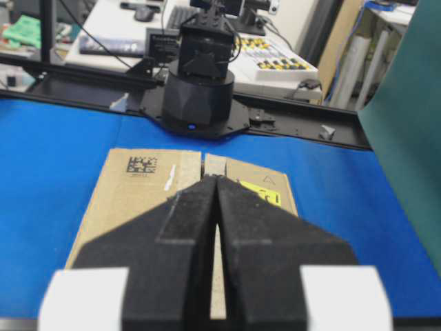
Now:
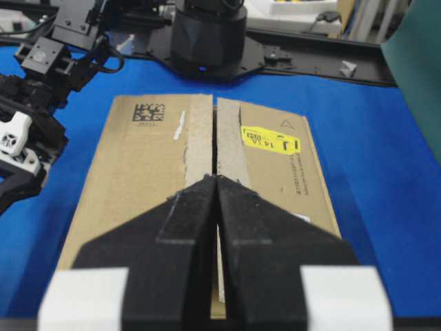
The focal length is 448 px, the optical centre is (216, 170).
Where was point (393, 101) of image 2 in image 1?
[367, 163]
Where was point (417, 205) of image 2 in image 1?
[389, 260]
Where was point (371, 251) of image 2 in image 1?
hidden
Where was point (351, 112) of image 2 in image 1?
[329, 172]
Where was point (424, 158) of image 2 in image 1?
[396, 216]
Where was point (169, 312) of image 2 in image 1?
on the gripper
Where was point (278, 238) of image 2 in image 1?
on the gripper
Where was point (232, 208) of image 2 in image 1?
on the gripper
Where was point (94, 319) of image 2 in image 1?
on the gripper
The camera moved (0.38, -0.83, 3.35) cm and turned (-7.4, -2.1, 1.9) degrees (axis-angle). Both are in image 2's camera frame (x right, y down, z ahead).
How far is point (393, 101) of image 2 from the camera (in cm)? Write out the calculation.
Match in image 1: (367, 163)
Lens distortion: small
Without the rotation = (367, 163) rotated by (7.4, 2.1, -1.9) degrees = (386, 99)
Disparity in x = 386 - 393 = -7 px, too small to triangulate
Estimated depth: about 69.0 cm
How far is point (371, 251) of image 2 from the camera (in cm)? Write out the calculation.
Match in image 1: hidden, so can't triangulate
Estimated depth: about 46.1 cm
